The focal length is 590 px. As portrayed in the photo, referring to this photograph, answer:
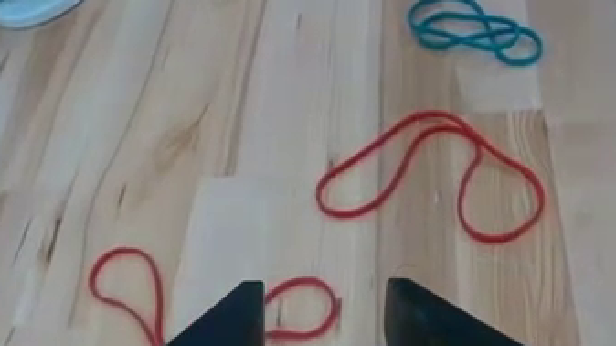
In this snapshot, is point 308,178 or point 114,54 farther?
point 114,54

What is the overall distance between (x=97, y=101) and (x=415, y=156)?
0.208m

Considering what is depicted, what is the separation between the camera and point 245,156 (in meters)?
0.321

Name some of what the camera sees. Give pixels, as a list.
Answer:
- red band (136, 288)

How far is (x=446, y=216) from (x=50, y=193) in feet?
0.735

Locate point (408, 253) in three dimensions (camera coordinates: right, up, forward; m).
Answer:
(0.044, -0.036, 0.265)

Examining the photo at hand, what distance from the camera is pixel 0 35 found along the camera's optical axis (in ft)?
1.482

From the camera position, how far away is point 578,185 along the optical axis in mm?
266

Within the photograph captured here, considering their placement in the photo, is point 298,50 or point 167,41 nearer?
point 298,50

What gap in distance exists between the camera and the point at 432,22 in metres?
0.347

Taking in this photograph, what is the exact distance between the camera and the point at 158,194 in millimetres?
319

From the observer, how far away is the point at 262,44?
37.1cm

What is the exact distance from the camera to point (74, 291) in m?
0.294

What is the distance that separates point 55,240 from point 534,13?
28.9 cm

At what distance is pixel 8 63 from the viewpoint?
0.427 m

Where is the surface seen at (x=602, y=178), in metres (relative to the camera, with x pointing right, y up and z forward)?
(0.128, -0.003, 0.265)

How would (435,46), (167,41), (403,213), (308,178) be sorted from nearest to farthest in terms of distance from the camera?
1. (403,213)
2. (308,178)
3. (435,46)
4. (167,41)

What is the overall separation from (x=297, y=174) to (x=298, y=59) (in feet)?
0.277
